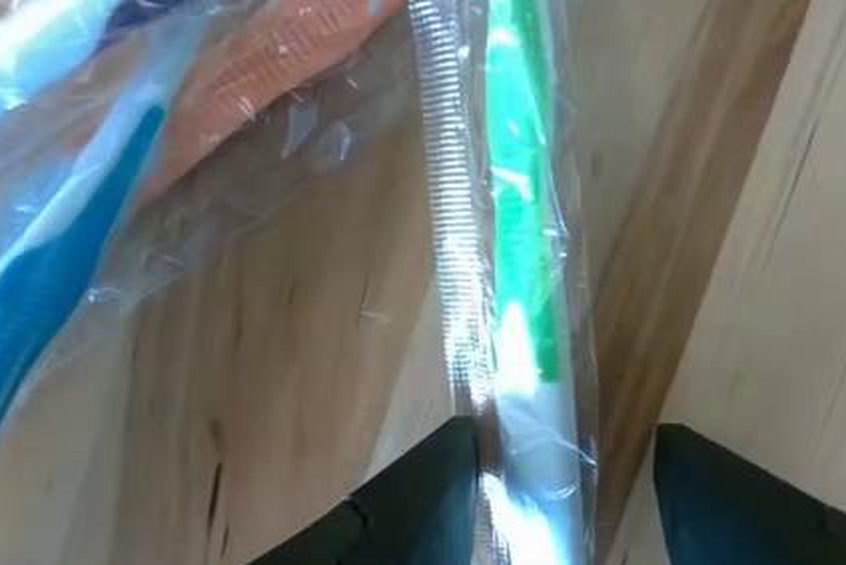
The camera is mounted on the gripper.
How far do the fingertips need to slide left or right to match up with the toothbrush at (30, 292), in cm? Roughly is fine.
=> 7 cm left.
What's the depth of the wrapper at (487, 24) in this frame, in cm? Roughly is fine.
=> Roughly 9 cm.
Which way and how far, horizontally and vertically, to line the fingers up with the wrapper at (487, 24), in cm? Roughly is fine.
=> 1 cm left, then 7 cm up.
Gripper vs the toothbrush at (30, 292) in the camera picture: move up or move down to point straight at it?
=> Up.
